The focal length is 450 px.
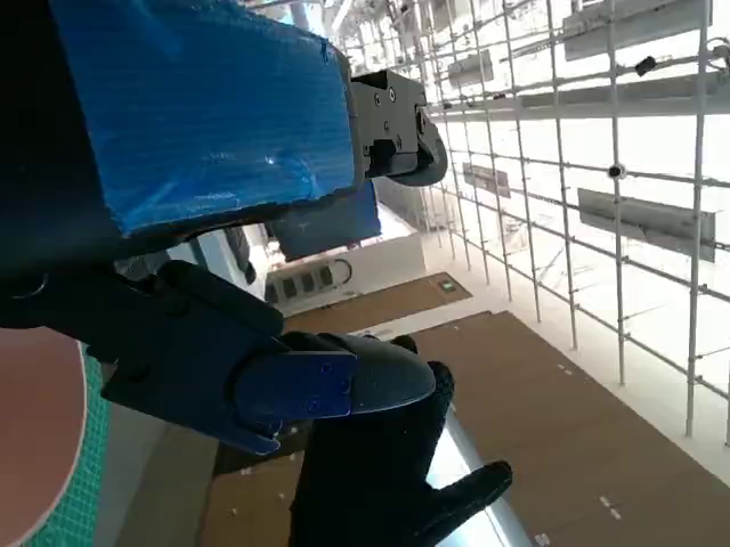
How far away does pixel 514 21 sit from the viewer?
135.16 inches

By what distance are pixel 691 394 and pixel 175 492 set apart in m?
2.944

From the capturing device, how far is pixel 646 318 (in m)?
3.053

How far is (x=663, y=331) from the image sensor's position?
2.932 metres

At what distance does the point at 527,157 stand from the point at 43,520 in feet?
13.345

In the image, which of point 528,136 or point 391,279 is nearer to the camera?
point 528,136

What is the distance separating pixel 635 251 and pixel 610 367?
0.810 m

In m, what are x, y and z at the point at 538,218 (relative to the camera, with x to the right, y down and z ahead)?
(1.530, -0.509, 3.895)

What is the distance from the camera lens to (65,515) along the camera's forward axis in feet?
1.262

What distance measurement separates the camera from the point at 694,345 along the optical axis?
8.866ft

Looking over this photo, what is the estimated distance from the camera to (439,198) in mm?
5338

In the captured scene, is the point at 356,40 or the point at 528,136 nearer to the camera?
the point at 528,136

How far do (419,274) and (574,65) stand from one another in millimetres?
2431

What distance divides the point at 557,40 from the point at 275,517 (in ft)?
11.159

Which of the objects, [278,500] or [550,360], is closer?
[278,500]

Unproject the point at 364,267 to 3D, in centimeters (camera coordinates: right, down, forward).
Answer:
(0.9, -9.6, 469.0)

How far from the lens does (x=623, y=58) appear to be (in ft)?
8.578

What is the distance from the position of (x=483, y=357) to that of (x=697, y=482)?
139.8 centimetres

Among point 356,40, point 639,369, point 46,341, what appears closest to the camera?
point 46,341

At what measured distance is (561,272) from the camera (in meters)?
3.788

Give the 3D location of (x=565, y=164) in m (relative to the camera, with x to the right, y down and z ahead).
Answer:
(1.525, -0.846, 3.366)

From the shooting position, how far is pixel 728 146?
2.217 metres

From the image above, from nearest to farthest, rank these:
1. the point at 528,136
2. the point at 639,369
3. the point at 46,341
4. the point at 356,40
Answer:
the point at 46,341
the point at 639,369
the point at 528,136
the point at 356,40
